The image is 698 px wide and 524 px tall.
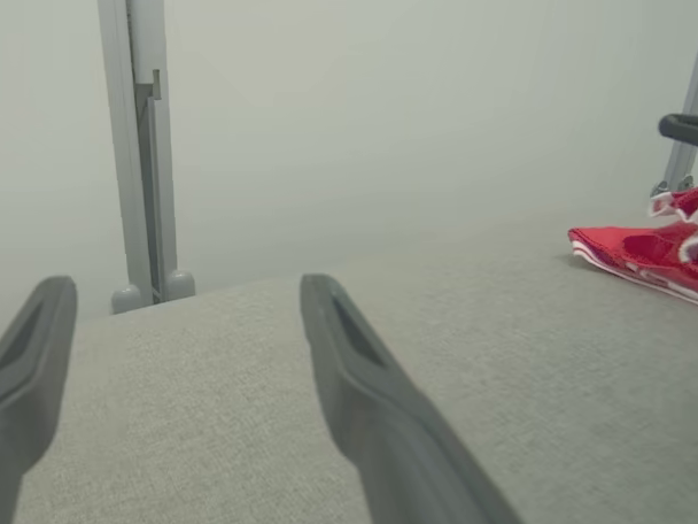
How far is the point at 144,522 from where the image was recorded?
0.212 m

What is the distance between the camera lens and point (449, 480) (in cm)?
6.8

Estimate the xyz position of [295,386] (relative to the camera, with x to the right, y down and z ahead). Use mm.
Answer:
(-28, 67, 304)

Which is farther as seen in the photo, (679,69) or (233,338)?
(679,69)

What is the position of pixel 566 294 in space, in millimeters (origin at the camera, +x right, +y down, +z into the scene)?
(144, 22, 432)

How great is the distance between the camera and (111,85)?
58.0cm

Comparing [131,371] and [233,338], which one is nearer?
[131,371]

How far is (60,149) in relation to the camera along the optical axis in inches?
22.35

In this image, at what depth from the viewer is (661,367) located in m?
0.353

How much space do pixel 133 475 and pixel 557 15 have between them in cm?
90.5

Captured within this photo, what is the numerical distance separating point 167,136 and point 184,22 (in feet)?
0.427

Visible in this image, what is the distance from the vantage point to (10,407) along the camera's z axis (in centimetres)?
6.3

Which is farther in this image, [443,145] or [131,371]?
[443,145]

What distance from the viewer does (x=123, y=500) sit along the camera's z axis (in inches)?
8.70

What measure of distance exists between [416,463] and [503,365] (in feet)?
0.918

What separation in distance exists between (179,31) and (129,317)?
1.248ft

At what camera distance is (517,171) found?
997 mm
